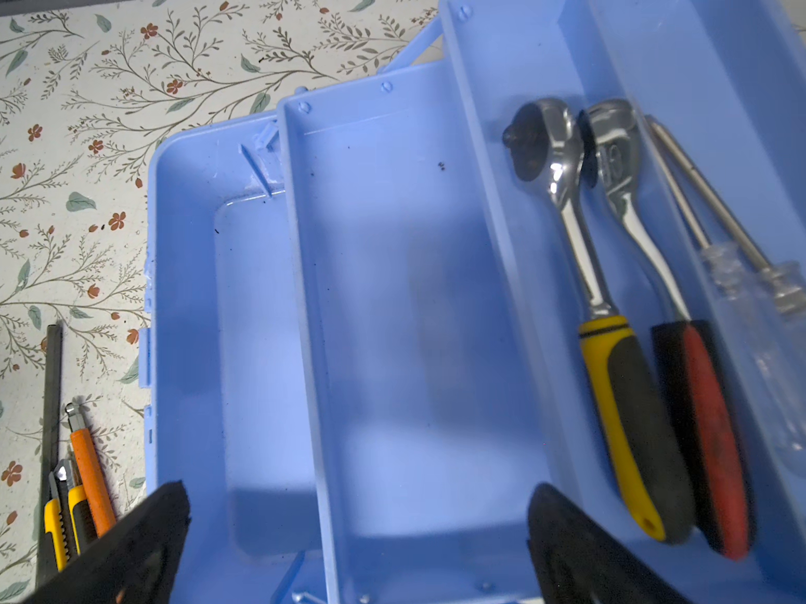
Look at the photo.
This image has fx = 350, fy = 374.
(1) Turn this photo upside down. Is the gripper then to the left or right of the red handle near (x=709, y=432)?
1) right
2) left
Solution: 1) right
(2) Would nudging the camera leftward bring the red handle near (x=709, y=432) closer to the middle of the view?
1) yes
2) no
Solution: 2) no
